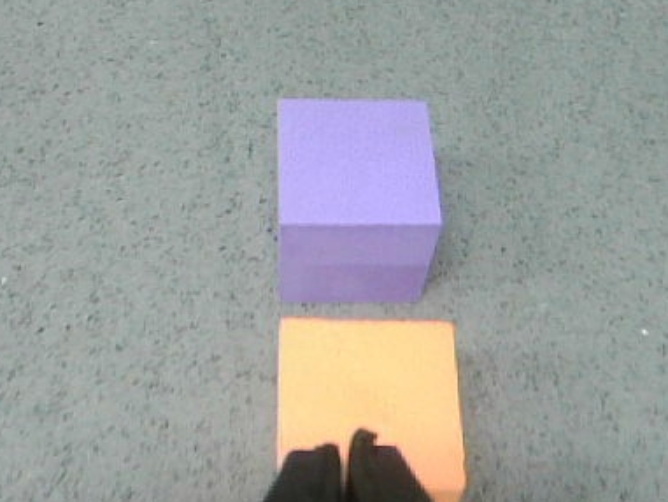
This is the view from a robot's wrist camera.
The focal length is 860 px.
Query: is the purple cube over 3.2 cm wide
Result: Yes
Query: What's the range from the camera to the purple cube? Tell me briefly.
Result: 32.1 cm or so.
